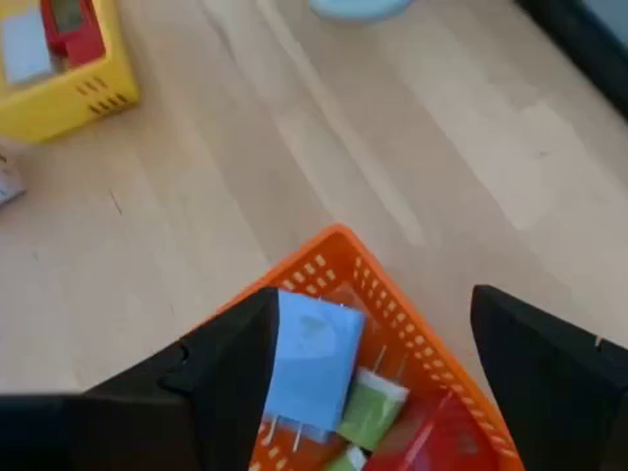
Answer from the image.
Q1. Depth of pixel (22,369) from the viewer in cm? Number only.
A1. 27.7

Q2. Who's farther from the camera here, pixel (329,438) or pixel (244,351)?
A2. pixel (329,438)

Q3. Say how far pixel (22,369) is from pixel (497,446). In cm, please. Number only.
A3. 28.2

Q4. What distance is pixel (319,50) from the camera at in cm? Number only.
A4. 30.5

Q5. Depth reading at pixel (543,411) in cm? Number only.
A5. 7.3

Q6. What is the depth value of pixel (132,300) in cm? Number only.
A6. 27.8

